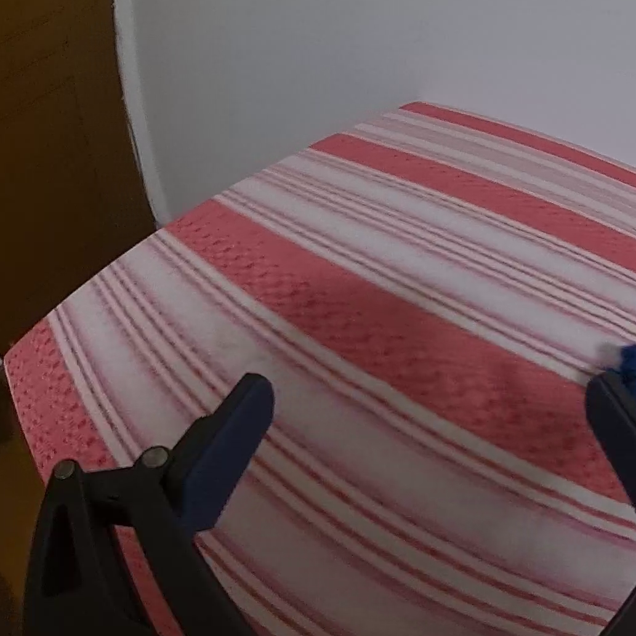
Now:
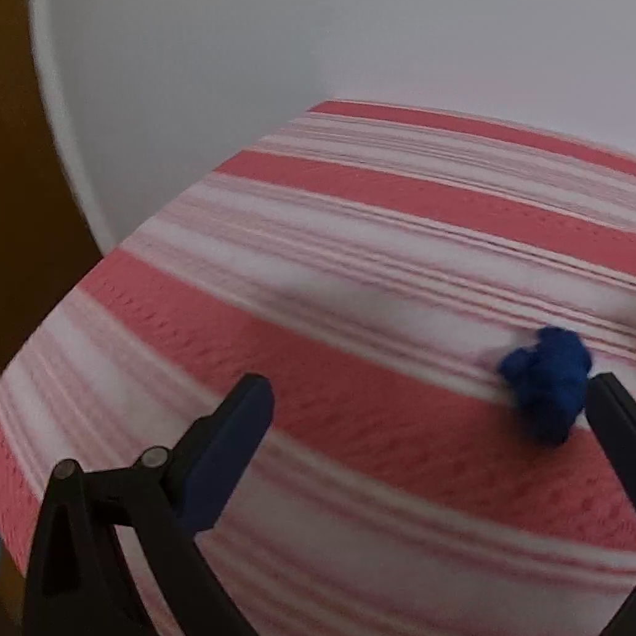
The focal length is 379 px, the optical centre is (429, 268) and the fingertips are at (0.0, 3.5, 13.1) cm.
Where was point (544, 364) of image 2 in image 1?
[634, 373]
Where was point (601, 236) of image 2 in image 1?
out of view
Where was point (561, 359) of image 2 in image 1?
out of view
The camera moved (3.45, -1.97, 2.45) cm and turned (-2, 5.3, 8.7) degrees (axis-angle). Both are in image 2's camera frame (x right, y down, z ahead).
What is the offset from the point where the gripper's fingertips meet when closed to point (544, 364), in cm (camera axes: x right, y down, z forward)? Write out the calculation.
Match in image 1: (634, 373)
Lens distortion: large, but it mostly cancels out here
Corrected for the turn = (634, 373) rotated by (2, -5.3, -8.7) degrees = (601, 327)
Shift in x = 601 - 544 = 57 px
Pixels from centre = 601 - 429 = 172 px
Depth = (focal length · move right - pixels from centre · move ahead) / shift = (379 · 3.45 - 172 · 2.45) / 57 = (1307.55 - 421.4) / 57 = 886.15 / 57 = 15.5 cm
Right of the camera ≈ 5.0 cm
Down from the camera ≈ 4.2 cm
Offset = (right, down, depth) - fingertips = (5.0, 4.2, 15.5) - (0.0, 3.5, 13.1) = (5.0, 0.7, 2.4) cm
Would closing now pinch that exact spot? no
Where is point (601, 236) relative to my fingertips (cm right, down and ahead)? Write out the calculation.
Match in image 1: out of view, so can't triangulate
Estimated depth ≈ 27.8 cm
Right of the camera ≈ 13.7 cm
Down from the camera ≈ -2.6 cm
Offset = (right, down, depth) - fingertips = (13.7, -2.6, 27.8) - (0.0, 3.5, 13.1) = (13.7, -6.1, 14.7) cm
Would closing now pinch that exact spot? no
